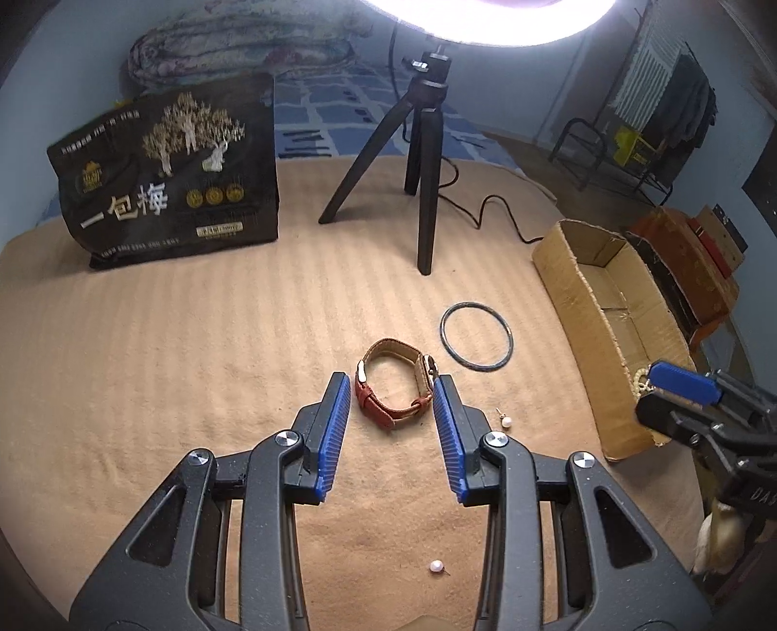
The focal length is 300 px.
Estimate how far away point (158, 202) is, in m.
0.203
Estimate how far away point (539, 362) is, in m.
0.255
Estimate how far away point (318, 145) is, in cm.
43.0
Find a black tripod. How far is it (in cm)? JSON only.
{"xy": [427, 91], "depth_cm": 19.7}
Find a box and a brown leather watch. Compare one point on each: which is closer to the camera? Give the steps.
Box: at (619, 325), depth ~ 30.4 cm
Brown leather watch: at (387, 417), depth ~ 18.9 cm
Depths: 18.9 < 30.4
Closer to the camera: brown leather watch
